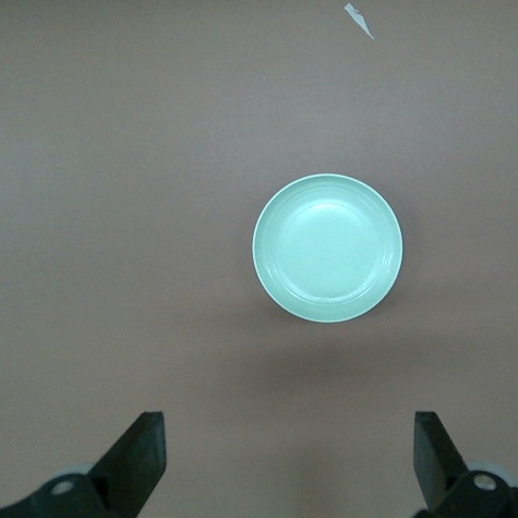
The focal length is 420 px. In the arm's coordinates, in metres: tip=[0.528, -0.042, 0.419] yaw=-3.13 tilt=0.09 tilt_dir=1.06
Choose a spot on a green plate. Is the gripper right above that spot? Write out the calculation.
Green plate: at (327, 233)
Where the gripper would land: (324, 254)
Error right in the image ≈ 0.005 m
Error up in the image ≈ 0.029 m
Image right, in the arm's axes = (cos(yaw), sin(yaw)) = (cos(-3.13), sin(-3.13)) = (-1.000, -0.012)
Image up, in the arm's axes = (-sin(yaw), cos(yaw)) = (0.012, -1.000)
Move = error right × image right + error up × image up = 0.005 × (-1.000, -0.012) + 0.029 × (0.012, -1.000) = (-0.005, -0.029) m
New position = tip + move = (0.528, -0.042) + (-0.005, -0.029) = (0.523, -0.071) m
Length of the move = √((-0.005)² + (-0.029)²) = 0.029 m
Lined up (within 0.02 m)? 0.029 ≥ 0.02, so no
